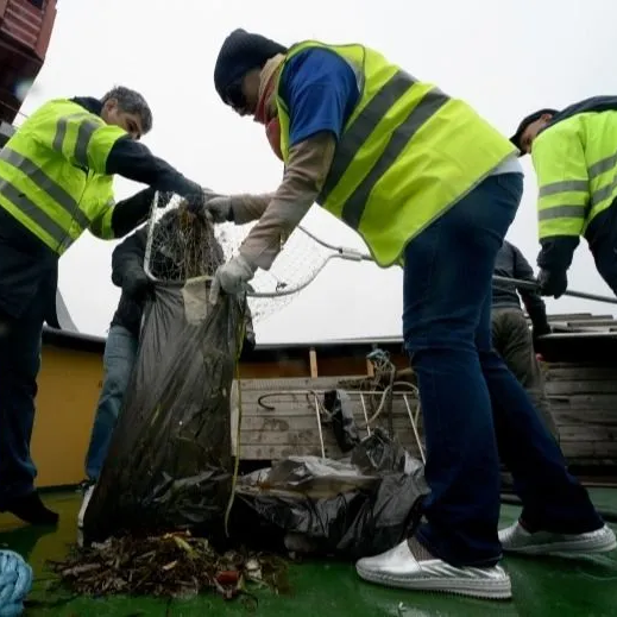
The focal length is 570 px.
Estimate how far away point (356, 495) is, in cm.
140.2
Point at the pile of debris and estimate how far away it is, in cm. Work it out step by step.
Pixel: (169, 567)
Edge pixels: (50, 565), (285, 570)
Size in the image = sqrt((285 - 50)^2 + (570 - 565)^2) = 235 px
Actual size: about 48.7 cm
Distance = focal length * actual size / size in the image = 570 * 48.7 / 235 = 118.1 cm
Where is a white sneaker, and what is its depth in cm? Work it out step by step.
Pixel: (433, 575)
Edge pixels: (356, 564), (510, 587)
Size in the image = sqrt((510 - 356)^2 + (587 - 564)^2) = 156 px
Actual size: about 31.1 cm
Distance = focal length * actual size / size in the image = 570 * 31.1 / 156 = 113.6 cm
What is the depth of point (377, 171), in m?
1.278
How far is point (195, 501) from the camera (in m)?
1.306
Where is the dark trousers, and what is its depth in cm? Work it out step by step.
Pixel: (478, 391)
Edge pixels: (453, 206), (499, 555)
Size in the image = sqrt((499 - 453)^2 + (555 - 206)^2) = 352 px
Actual size: about 74.4 cm
Distance = focal length * actual size / size in the image = 570 * 74.4 / 352 = 120.5 cm
